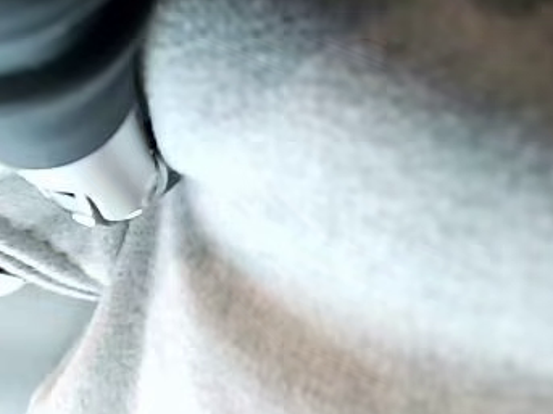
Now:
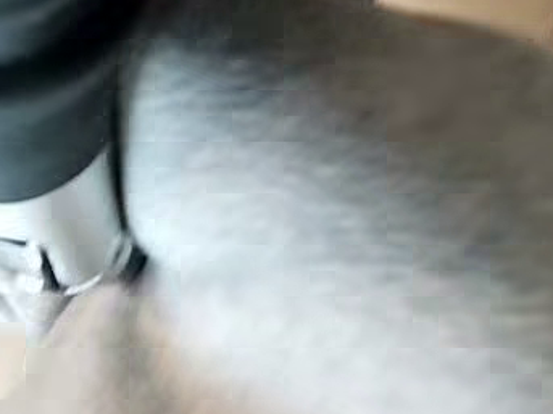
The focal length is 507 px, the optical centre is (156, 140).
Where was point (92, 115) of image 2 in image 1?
on the gripper
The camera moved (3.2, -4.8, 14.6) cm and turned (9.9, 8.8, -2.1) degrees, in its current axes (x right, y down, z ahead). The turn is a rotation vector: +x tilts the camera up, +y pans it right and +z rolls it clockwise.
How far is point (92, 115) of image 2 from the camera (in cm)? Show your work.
Same point in image 1: it moves with the camera, so can't triangulate
Depth ≈ 8.0 cm
